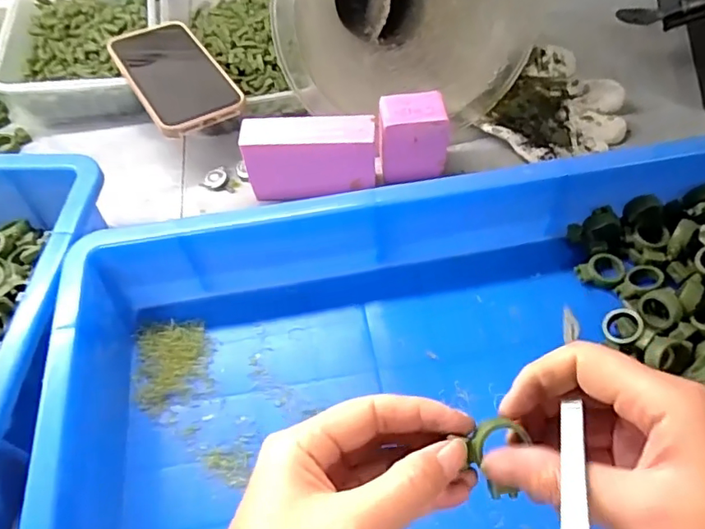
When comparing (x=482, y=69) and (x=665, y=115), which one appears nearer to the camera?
(x=482, y=69)

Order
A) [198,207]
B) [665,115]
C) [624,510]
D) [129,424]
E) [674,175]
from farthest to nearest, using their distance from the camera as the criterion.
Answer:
1. [665,115]
2. [198,207]
3. [674,175]
4. [129,424]
5. [624,510]

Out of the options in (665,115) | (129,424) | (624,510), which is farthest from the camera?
(665,115)

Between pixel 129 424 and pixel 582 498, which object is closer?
pixel 582 498

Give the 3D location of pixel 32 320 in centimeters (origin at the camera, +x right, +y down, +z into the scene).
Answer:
(-19.7, 3.5, 33.2)

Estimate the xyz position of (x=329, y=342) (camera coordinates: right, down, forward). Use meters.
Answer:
(-0.017, 0.058, 0.396)

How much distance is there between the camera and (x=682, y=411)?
0.203 meters

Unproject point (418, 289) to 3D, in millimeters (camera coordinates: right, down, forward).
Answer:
(52, 20, 422)

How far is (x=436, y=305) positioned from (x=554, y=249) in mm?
108

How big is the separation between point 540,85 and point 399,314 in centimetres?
29.7

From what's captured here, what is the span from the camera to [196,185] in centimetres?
49.8

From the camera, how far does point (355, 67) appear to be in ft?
1.672

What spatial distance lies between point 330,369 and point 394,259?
0.104 meters

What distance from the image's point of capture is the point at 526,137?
0.499m

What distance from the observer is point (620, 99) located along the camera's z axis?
512 mm

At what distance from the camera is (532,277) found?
1.358ft

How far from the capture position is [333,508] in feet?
0.671

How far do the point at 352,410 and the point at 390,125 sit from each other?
0.263 meters

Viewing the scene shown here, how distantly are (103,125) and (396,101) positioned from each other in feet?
1.007

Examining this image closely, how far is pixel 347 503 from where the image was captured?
0.679 ft

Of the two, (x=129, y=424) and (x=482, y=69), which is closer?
(x=129, y=424)

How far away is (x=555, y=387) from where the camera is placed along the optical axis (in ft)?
0.799

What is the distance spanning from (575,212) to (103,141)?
451 mm
